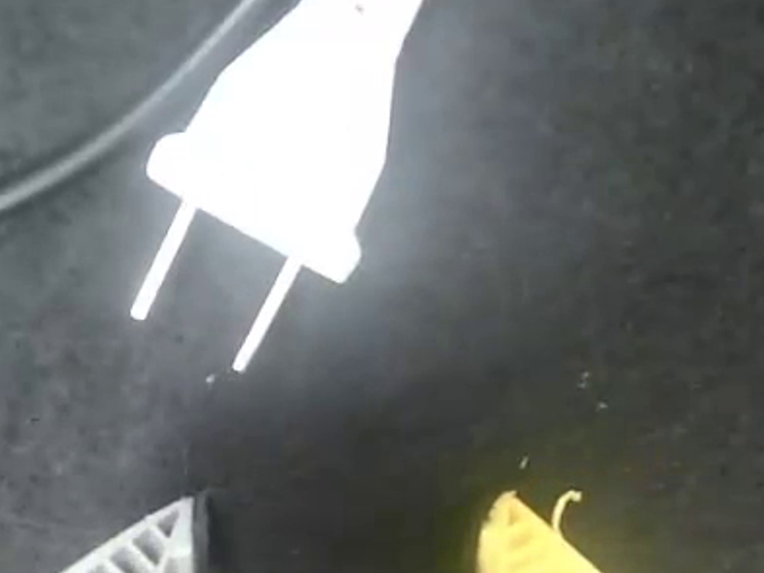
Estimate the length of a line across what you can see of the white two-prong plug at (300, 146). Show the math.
Actual span ≈ 2.0 cm
Endpoints: (192, 117), (380, 169)
Apparent span = √((380 - 192)² + (169 - 117)²) = 195 px
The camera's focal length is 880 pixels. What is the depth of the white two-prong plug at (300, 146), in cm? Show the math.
Depth = focal length · actual span / apparent span = 880 · 2.0 / 195 = 9.0 cm
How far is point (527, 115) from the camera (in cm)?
9.9
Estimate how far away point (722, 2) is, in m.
0.096
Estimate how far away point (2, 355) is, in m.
0.107
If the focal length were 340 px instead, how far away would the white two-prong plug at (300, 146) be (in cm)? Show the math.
Depth = focal length · actual span / apparent span = 340 · 2.0 / 195 = 3.5 cm
